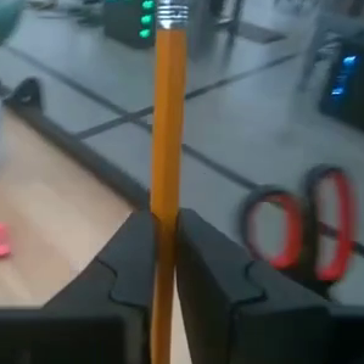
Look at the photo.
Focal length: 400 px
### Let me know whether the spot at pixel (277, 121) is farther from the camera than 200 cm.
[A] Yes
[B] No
A

